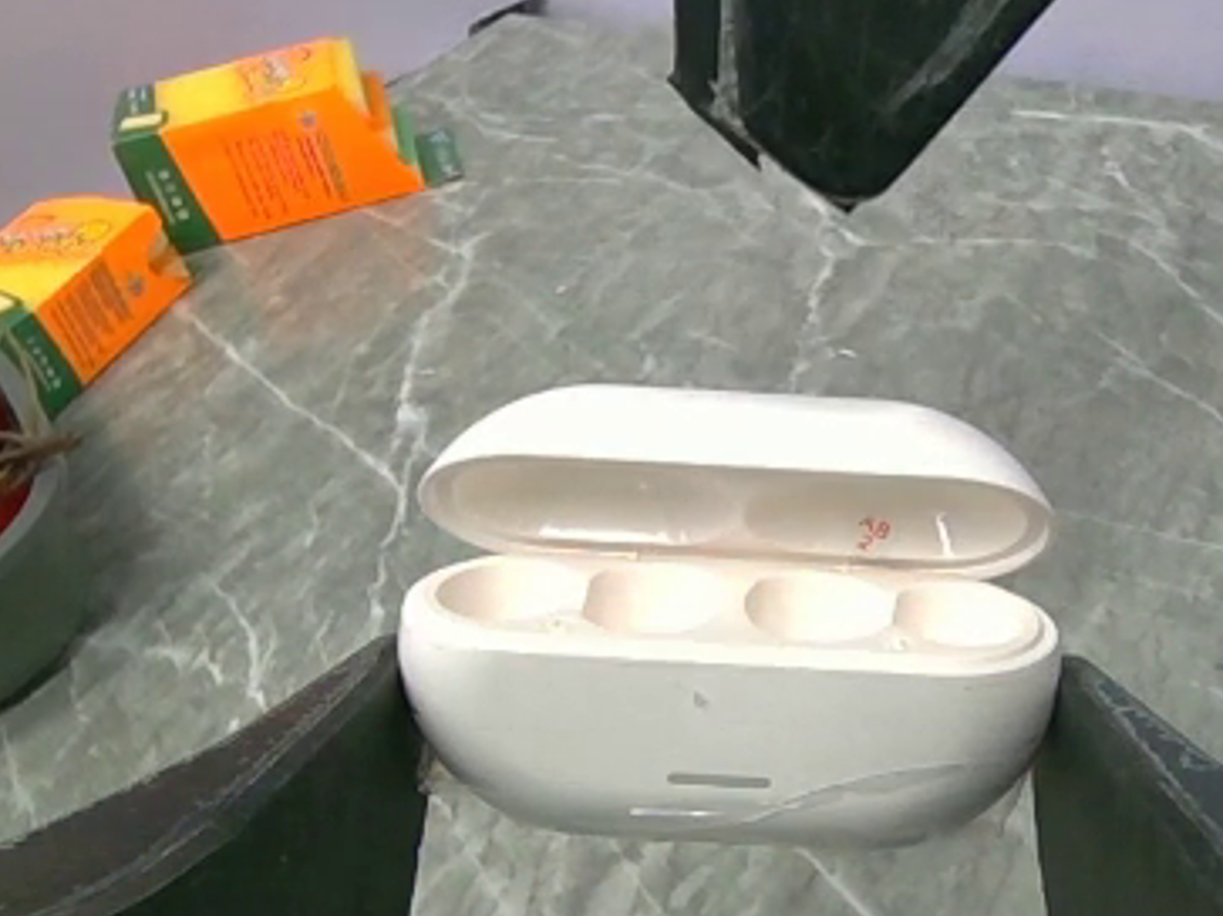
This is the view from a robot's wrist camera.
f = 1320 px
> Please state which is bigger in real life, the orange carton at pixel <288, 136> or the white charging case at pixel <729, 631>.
The orange carton.
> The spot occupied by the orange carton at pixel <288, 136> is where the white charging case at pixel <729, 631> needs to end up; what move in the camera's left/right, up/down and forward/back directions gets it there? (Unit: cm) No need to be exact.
26 cm left, 21 cm up, 54 cm forward.
